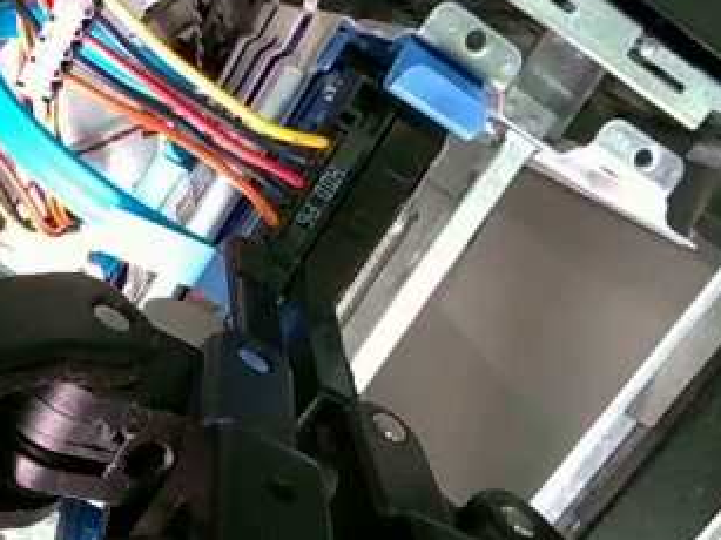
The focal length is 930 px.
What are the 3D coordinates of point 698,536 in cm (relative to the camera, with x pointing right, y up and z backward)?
(6.0, -4.8, -17.5)

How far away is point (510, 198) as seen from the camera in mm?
305

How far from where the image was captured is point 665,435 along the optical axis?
16.9cm

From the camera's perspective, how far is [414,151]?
16.4 cm

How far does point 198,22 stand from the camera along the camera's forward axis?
268 mm

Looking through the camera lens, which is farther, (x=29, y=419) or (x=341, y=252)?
(x=341, y=252)

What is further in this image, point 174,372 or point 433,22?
point 433,22

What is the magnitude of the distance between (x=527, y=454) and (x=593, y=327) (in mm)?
33

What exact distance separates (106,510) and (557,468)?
91mm

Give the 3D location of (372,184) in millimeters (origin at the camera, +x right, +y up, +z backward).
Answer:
(2, 14, -164)

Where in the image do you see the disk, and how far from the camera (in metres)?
(358,165), 0.159 metres

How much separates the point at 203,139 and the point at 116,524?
67 mm

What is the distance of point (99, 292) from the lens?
0.112 metres

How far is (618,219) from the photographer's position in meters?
0.236

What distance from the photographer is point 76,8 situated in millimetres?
134

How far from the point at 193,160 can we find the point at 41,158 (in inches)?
2.91

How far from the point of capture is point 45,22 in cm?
13.6

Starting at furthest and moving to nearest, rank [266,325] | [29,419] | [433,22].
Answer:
[433,22] > [266,325] > [29,419]
